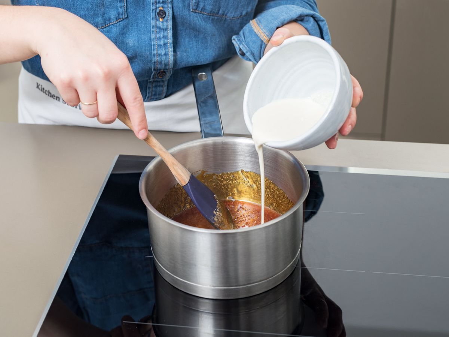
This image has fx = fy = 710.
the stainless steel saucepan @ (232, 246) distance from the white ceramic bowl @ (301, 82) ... 203mm
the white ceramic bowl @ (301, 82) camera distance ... 733mm
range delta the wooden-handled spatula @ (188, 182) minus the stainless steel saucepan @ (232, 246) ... 97mm
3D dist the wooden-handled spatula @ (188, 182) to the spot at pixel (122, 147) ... 206mm
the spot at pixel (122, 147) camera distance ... 905mm
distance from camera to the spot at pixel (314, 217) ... 768mm
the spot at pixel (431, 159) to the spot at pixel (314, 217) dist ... 207mm
